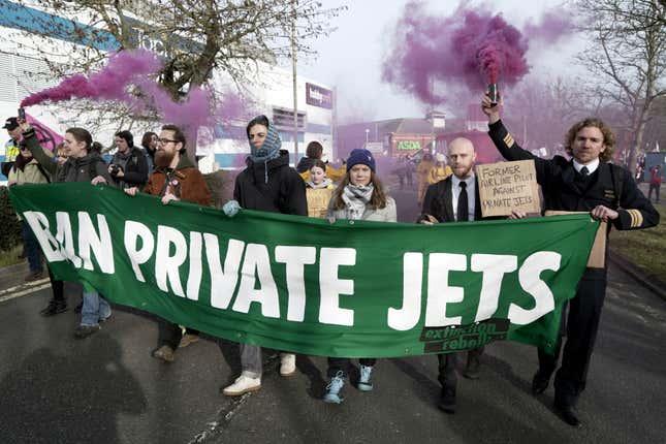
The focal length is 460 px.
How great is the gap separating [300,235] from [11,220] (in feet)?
22.7

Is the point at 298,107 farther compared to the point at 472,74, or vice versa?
the point at 298,107

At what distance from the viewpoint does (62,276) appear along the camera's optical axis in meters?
4.30

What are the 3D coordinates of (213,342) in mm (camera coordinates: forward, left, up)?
(4363, 1144, -1149)

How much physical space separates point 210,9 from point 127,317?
29.2ft

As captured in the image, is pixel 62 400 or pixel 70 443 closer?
pixel 70 443

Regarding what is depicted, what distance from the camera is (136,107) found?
13.0 metres

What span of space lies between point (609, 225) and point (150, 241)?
3335mm

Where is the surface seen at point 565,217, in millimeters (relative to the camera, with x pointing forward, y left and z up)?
(2951, -1501, 30)

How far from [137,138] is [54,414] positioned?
17167 mm

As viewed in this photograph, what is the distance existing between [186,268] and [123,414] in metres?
1.06

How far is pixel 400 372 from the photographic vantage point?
12.4 feet

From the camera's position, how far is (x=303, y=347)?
3.16 metres

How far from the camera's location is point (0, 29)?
12836 millimetres

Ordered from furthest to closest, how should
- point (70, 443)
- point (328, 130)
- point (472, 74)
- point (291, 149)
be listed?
point (328, 130) > point (291, 149) > point (472, 74) > point (70, 443)

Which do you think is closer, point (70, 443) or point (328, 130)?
point (70, 443)

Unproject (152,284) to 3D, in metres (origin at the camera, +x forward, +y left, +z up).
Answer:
(3.65, 1.44, -0.50)

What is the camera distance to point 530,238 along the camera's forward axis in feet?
9.68

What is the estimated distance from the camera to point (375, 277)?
301cm

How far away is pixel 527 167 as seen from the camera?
311cm

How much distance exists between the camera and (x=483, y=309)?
119 inches

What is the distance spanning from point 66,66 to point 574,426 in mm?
12187

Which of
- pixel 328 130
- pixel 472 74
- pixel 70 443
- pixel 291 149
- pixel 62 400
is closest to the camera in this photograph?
pixel 70 443
